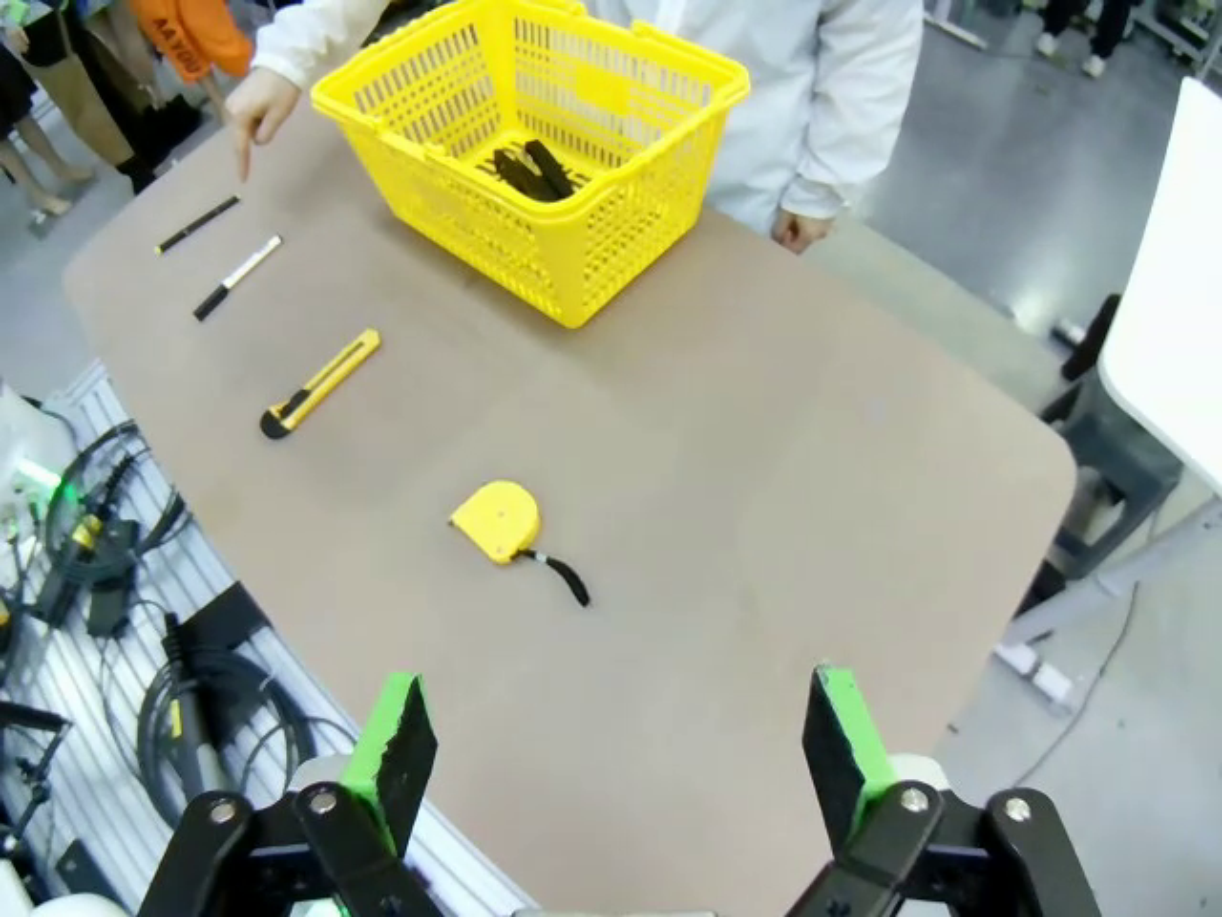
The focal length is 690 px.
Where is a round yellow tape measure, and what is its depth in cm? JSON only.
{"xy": [495, 520], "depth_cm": 53.3}
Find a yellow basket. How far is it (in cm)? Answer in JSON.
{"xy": [526, 144], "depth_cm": 70.6}
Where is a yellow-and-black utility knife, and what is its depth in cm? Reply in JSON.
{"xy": [319, 381], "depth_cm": 61.6}
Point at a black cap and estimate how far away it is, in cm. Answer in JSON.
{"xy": [214, 302], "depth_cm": 68.2}
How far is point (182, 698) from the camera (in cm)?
59.1
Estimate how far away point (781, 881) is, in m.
0.42
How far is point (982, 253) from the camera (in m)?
1.86
